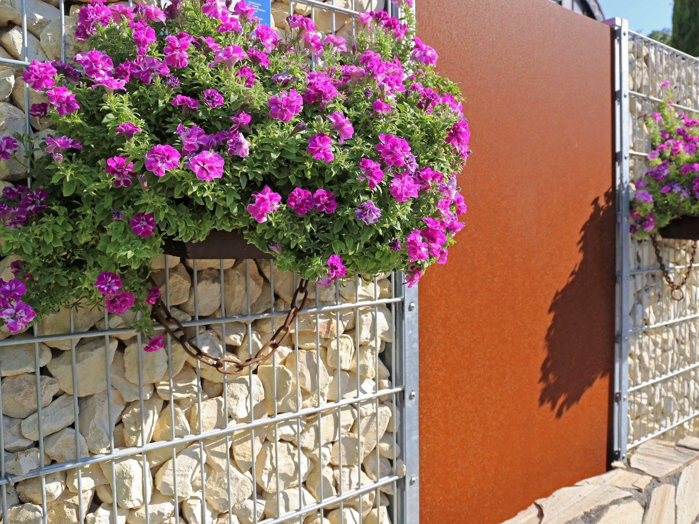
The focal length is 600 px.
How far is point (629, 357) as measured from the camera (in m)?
3.48

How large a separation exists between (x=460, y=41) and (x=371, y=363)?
1444 mm

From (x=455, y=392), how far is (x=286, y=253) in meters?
1.44

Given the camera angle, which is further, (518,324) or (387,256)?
(518,324)

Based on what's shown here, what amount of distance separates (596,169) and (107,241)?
275cm

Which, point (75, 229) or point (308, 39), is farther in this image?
point (308, 39)

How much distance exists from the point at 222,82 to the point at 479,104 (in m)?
1.50

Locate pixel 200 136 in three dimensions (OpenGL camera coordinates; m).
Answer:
(-0.35, 0.29, -1.42)

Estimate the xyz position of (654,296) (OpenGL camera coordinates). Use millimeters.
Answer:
(1862, -211, -3613)

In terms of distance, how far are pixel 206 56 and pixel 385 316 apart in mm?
1202

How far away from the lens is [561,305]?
3.13 m

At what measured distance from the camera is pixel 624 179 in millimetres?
3466

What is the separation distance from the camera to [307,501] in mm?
2165

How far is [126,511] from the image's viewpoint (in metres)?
1.79

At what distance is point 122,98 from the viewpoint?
1.42 m

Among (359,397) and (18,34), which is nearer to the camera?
(18,34)

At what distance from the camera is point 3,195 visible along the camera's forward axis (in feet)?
4.89

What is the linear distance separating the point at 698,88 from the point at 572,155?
5.21 feet

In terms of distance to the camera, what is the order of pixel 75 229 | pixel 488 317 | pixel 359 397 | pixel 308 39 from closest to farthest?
pixel 75 229, pixel 308 39, pixel 359 397, pixel 488 317

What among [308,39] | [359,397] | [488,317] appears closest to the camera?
[308,39]

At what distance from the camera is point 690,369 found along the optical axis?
12.8 feet

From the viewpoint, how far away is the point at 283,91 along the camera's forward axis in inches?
59.5

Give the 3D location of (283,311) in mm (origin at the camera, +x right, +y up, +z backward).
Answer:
(-226, -172, -2083)
